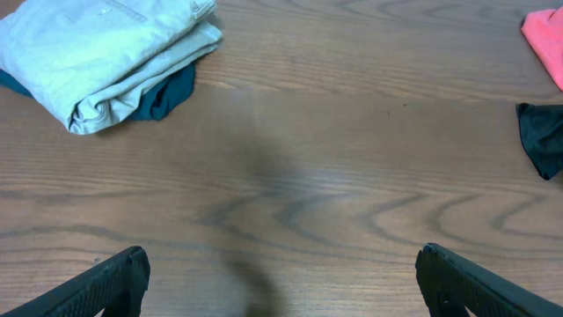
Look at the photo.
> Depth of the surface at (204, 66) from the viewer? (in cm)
It's about 48.0 cm away.
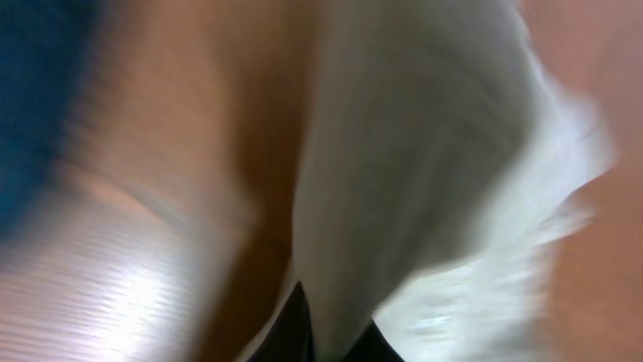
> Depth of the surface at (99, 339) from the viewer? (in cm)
It's about 19.9 cm away.
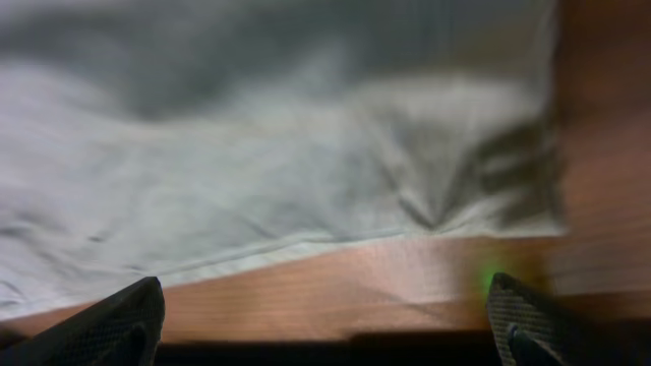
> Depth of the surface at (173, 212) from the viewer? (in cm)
It's about 16.7 cm away.
